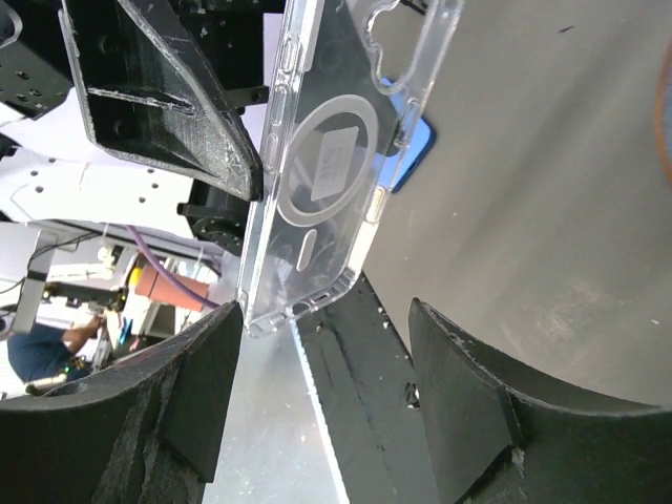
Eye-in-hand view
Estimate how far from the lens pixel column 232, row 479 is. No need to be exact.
20 inches.
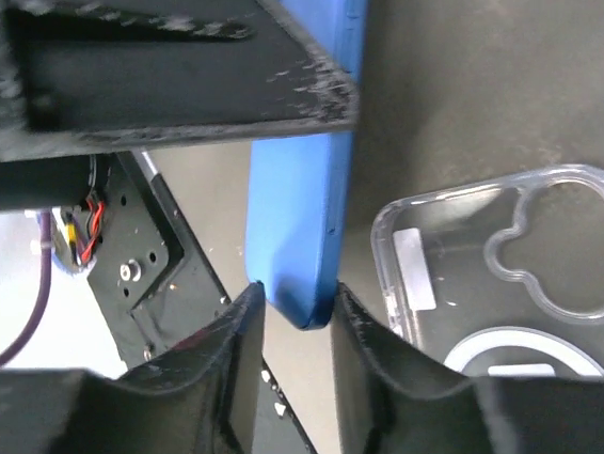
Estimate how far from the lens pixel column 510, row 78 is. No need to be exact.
5 inches.
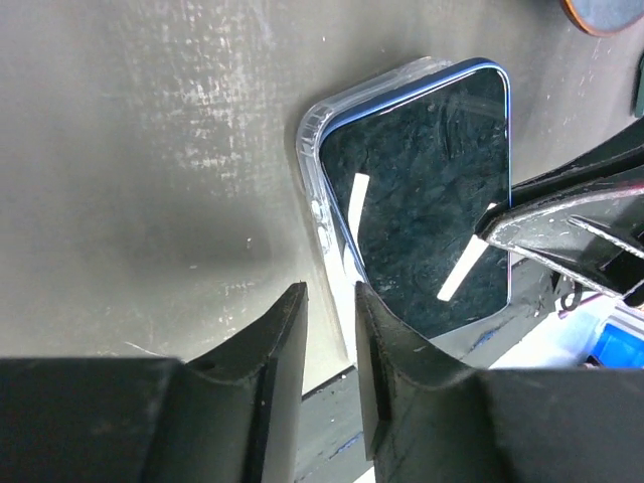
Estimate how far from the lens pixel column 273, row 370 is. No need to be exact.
3 inches.
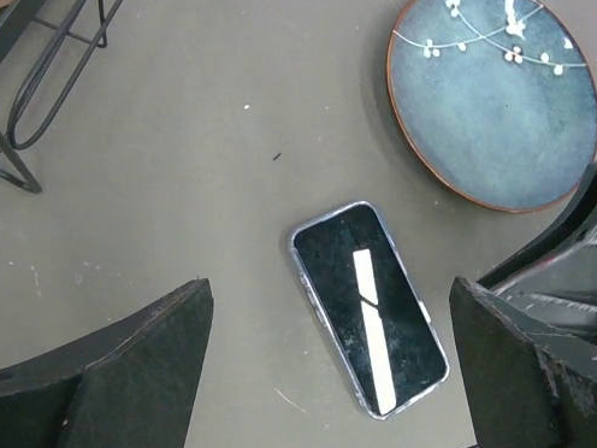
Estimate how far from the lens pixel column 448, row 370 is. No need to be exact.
14 inches.
